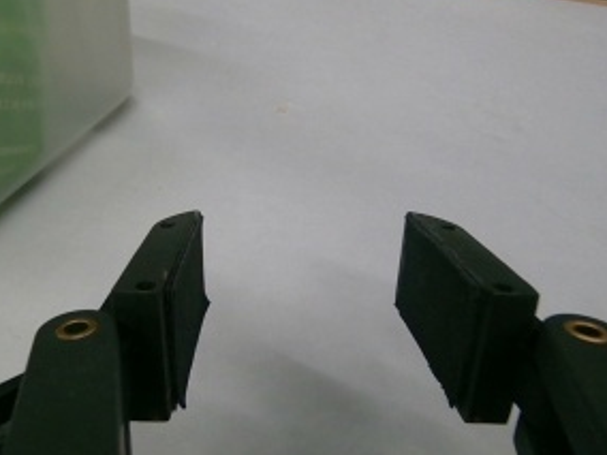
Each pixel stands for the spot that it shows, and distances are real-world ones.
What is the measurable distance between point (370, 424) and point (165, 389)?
0.211ft

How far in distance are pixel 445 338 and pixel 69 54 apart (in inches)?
5.73

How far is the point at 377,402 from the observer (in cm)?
12.2

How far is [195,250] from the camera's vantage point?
3.61 inches

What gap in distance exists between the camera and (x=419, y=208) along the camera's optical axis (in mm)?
174

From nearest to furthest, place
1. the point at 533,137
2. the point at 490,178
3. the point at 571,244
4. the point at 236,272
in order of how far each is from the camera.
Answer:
the point at 236,272 < the point at 571,244 < the point at 490,178 < the point at 533,137

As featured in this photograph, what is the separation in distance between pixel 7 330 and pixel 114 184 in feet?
0.210

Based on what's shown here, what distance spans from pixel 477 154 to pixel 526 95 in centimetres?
6.3

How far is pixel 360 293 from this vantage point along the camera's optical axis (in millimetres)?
145

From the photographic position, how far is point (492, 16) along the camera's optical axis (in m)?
0.300

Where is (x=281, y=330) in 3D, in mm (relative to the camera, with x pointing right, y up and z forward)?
(-7, -29, 133)

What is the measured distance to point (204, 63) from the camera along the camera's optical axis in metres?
0.232

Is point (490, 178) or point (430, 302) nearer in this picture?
point (430, 302)

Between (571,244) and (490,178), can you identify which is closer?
(571,244)

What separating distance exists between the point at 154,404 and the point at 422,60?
0.231m

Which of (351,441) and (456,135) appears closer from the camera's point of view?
(351,441)

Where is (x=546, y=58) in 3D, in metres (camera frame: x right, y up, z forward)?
(0.131, 0.092, 0.264)

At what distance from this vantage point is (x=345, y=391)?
4.83 inches

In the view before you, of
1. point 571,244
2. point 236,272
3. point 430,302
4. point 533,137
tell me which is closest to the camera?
point 430,302

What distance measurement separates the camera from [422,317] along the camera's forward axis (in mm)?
95

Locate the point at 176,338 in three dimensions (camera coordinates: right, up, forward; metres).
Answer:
(-0.020, -0.018, 0.073)

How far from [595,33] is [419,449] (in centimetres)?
28.5

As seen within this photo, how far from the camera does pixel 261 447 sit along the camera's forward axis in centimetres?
11.1
